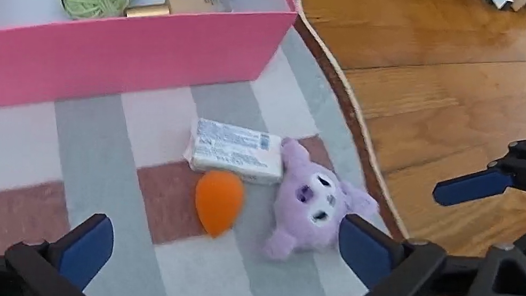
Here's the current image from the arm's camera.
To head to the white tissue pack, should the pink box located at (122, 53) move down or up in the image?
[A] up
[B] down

[B]

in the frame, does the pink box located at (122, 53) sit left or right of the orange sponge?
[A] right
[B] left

[B]

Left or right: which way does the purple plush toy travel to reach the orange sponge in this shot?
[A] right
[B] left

[B]

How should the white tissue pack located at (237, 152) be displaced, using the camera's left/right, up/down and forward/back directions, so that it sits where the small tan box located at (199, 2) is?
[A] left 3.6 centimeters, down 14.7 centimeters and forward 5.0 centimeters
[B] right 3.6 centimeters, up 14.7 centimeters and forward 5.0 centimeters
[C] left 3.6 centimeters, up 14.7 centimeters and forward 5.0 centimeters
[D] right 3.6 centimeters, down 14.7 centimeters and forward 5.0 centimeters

[C]

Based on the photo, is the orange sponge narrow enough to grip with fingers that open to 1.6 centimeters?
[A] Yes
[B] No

[B]

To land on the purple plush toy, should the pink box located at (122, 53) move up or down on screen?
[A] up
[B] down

[B]

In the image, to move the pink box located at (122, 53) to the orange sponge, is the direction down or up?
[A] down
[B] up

[A]

